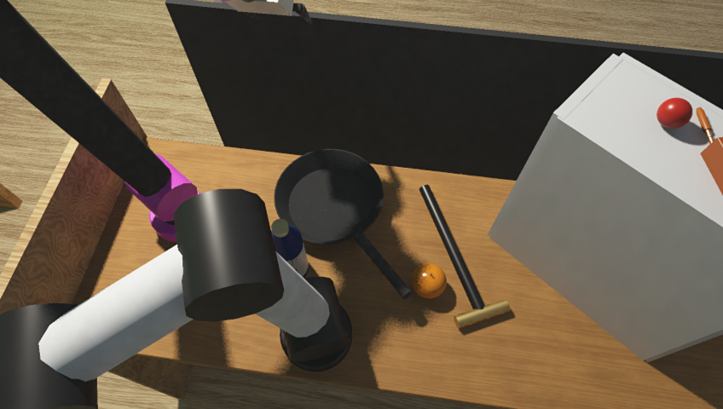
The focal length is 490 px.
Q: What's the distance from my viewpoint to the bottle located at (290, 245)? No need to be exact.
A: Approximately 890 mm.
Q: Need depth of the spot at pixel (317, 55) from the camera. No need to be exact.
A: Approximately 1350 mm.
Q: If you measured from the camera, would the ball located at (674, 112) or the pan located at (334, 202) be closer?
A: The ball.
